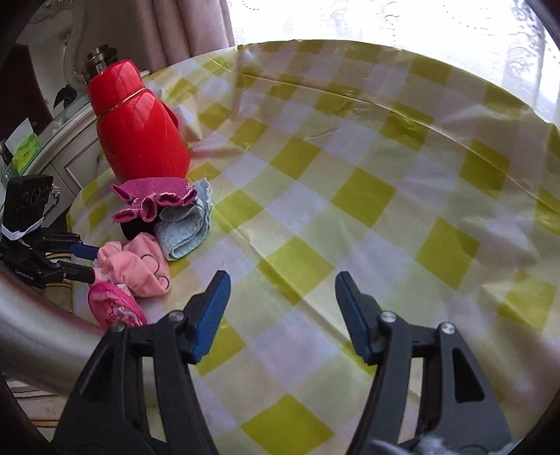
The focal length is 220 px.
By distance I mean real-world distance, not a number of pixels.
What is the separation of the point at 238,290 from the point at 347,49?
0.401 meters

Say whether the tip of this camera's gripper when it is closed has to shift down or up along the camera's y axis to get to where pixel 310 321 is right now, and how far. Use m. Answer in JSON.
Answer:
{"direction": "down", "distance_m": 0.055}

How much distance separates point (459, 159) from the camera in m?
0.186

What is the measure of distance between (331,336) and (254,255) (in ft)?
0.377

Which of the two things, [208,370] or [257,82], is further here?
[257,82]

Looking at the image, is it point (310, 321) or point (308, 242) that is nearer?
point (310, 321)

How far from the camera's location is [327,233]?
0.750ft

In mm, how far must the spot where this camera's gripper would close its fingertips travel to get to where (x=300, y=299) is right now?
74

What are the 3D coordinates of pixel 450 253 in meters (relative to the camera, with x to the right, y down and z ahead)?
(0.172, 0.035, 0.171)

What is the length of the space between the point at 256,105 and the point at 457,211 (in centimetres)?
37.7

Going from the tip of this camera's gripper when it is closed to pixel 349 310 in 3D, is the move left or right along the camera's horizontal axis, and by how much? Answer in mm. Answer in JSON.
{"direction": "right", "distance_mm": 29}

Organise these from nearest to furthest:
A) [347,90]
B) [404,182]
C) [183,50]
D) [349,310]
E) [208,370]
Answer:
[349,310] < [208,370] < [404,182] < [347,90] < [183,50]

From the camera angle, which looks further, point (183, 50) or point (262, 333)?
point (183, 50)

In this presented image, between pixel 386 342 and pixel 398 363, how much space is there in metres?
0.013

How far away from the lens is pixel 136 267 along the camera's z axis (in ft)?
0.624

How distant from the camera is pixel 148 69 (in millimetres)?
373

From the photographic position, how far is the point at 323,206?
24.9 cm

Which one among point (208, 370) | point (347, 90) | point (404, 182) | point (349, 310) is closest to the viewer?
point (349, 310)

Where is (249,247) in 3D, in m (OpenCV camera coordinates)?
(-0.037, 0.031, 0.233)

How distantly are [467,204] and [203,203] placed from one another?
308 mm

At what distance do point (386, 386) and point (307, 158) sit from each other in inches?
11.11

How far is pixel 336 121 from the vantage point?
283 millimetres

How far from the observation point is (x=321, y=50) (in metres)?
0.306

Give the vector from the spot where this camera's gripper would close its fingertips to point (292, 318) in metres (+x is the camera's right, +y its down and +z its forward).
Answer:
(0.007, 0.053, 0.051)

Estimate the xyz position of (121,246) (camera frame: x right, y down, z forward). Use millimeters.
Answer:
(-204, 35, 216)

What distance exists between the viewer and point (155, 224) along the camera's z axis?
25.4 centimetres

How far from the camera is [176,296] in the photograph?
20.3 centimetres
